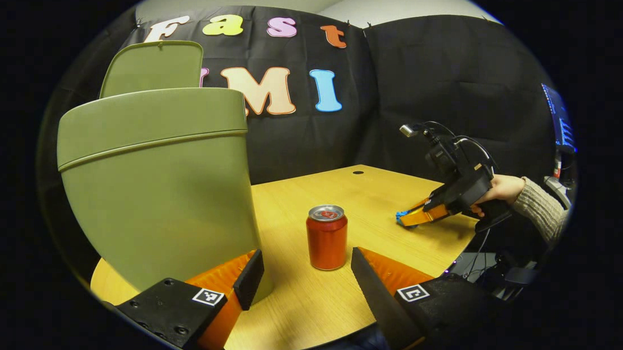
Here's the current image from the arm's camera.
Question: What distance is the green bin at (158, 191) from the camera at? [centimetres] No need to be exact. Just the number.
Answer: 10

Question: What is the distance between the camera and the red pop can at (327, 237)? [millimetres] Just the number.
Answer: 221

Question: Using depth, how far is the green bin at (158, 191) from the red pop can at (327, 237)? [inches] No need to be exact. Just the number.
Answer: 8

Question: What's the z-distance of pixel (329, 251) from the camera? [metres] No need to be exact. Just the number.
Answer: 0.23

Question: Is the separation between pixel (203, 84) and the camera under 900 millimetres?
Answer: Yes

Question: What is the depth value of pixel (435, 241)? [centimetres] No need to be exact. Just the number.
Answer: 26

